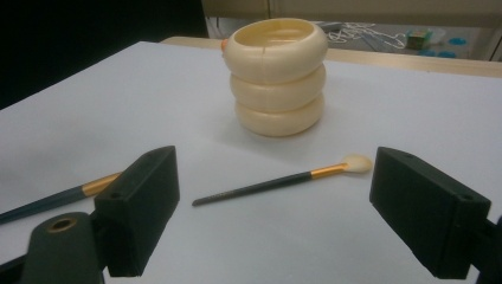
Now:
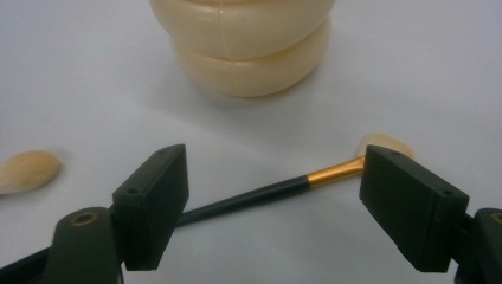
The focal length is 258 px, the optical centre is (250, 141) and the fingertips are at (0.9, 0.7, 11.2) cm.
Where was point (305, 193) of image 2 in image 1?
[308, 181]
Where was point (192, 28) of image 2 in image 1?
[251, 96]
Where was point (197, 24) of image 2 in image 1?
[254, 94]
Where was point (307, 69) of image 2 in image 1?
[312, 121]
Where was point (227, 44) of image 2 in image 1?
[269, 103]
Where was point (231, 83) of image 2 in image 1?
[268, 127]
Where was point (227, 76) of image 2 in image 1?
[266, 123]
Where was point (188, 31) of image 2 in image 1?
[249, 97]
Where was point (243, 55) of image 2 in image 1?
[276, 109]
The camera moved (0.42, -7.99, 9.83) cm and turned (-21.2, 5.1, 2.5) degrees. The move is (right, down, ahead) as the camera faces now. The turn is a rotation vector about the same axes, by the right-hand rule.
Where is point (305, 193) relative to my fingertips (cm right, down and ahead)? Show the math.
Match in image 1: (308, 181)
Lens distortion: small
Corrected for the turn = (308, 181) rotated by (21.2, -5.1, -2.5) degrees = (284, 82)
Parallax in y = 82 − 193 = -111 px
Pixels from centre = 82 − 141 = -59 px
Depth = (focal length × move down − pixels from centre × move ahead) / parallax = (258 × (-7.99) − (-59) × 9.83) / (-111) = (-2061.42 − (-579.97)) / (-111) = -1481.45 / (-111) = 13.3 cm
Right of the camera = (x − centre x) × depth / focal length = (305 − 250) × 13.3 / 258 = 2.8 cm
Down from the camera = (y − centre y) × depth / focal length = (193 − 141) × 13.3 / 258 = 2.7 cm
Offset = (right, down, depth) − fingertips = (2.8, 2.7, 13.3) − (0.9, 0.7, 11.2) = (1.9, 2.0, 2.1) cm
Is that point where the fingertips would close? no
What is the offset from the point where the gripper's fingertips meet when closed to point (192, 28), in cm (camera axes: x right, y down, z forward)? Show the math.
Match in image 1: (251, 96)
Lens distortion: small
Corrected for the turn = (251, 96) rotated by (21.2, -5.1, -2.5) degrees = (222, -15)
Parallax in y = -15 − 28 = -43 px
Pixels from centre = -15 − 141 = -156 px
Depth = (focal length × move down − pixels from centre × move ahead) / parallax = (258 × (-7.99) − (-156) × 9.83) / (-43) = (-2061.42 − (-1533.48)) / (-43) = -527.94 / (-43) = 12.3 cm
Right of the camera = (x − centre x) × depth / focal length = (192 − 250) × 12.3 / 258 = -2.8 cm
Down from the camera = (y − centre y) × depth / focal length = (28 − 141) × 12.3 / 258 = -5.4 cm
Offset = (right, down, depth) − fingertips = (-2.8, -5.4, 12.3) − (0.9, 0.7, 11.2) = (-3.7, -6.1, 1.1) cm
Is that point where the fingertips would close? no
